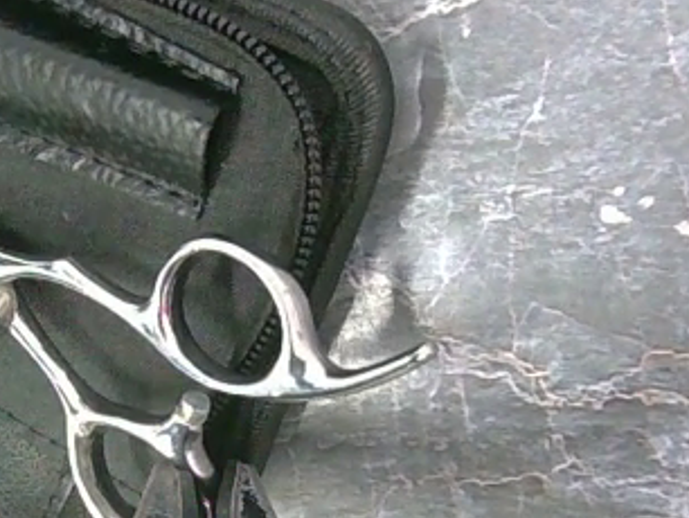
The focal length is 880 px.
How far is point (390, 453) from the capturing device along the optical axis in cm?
14.5

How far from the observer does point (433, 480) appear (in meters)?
0.143

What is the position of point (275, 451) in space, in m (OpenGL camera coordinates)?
(-0.012, -0.034, -0.152)

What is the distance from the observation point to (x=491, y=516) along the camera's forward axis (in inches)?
5.54

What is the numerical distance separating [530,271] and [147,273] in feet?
0.198

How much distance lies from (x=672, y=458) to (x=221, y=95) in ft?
0.278

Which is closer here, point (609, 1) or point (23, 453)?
point (609, 1)

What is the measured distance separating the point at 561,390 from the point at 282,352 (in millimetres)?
43

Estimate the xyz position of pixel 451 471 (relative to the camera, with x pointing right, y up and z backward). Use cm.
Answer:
(1.7, -3.4, -14.2)

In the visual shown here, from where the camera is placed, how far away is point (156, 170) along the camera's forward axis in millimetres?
140

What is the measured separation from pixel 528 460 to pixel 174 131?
0.074m

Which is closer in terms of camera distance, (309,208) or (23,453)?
(309,208)

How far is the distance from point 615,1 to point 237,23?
0.174 feet

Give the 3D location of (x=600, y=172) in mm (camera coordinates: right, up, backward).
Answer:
(36, 12, -134)

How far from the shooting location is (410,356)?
14.0cm

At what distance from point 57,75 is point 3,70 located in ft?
0.037

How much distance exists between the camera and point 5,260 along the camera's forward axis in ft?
0.478

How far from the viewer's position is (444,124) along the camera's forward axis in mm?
141

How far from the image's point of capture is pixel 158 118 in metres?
0.135

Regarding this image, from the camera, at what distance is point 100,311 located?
0.484 ft
